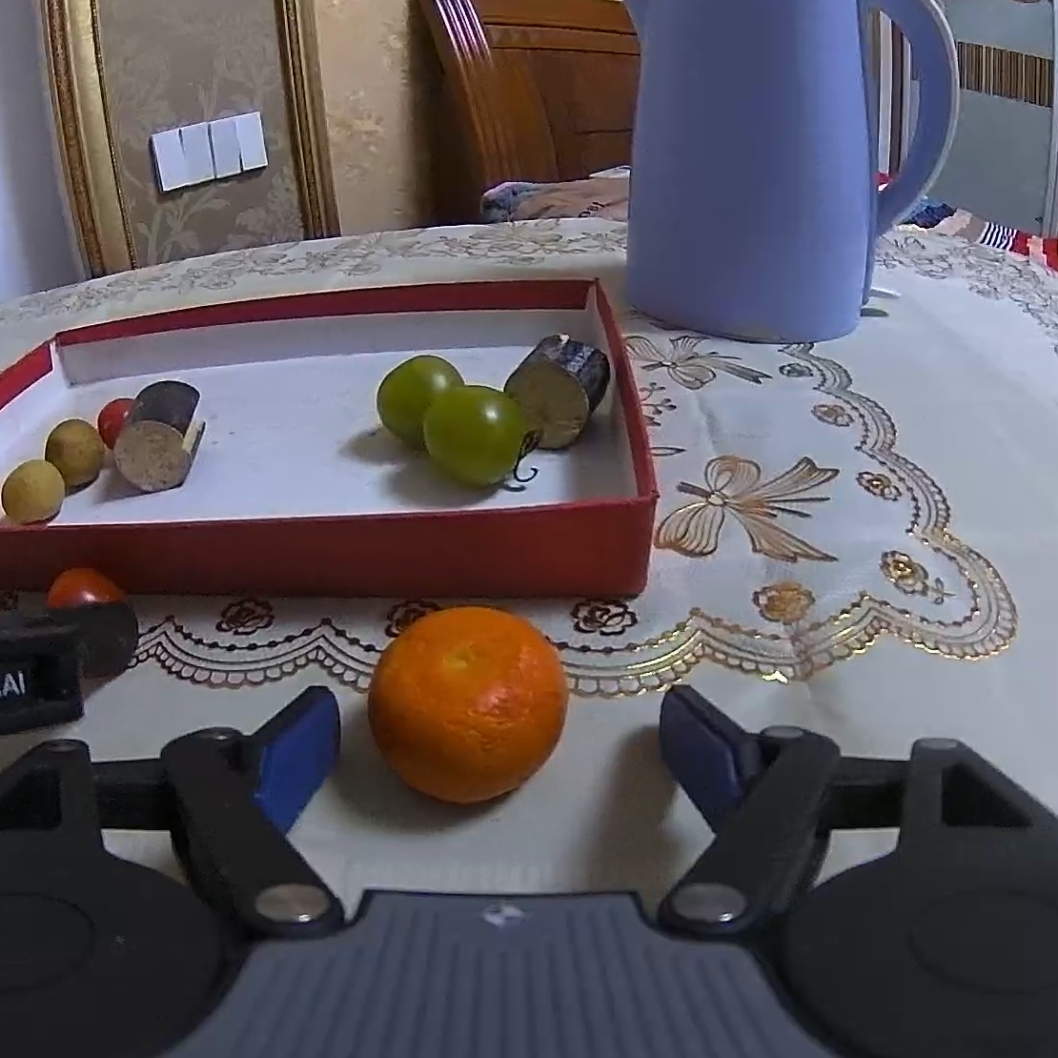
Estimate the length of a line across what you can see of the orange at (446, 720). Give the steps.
Actual size ≈ 3.9 cm
Endpoints: (393, 769), (542, 635)
Apparent size = sqrt((542 - 393)^2 + (769 - 635)^2) = 200 px
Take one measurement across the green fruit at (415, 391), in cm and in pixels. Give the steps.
Actual size ≈ 3.4 cm
Endpoints: (391, 431), (438, 356)
Apparent size = sqrt((438 - 391)^2 + (431 - 356)^2) = 89 px
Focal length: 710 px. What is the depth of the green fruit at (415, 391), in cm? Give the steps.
Depth = focal length * actual size / apparent size = 710 * 3.4 / 89 = 27.1 cm
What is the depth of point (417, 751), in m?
0.123
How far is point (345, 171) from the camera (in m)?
1.082
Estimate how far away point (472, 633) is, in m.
0.136
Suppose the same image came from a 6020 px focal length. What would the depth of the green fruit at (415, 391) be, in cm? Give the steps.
Depth = focal length * actual size / apparent size = 6020 * 3.4 / 89 = 230.0 cm
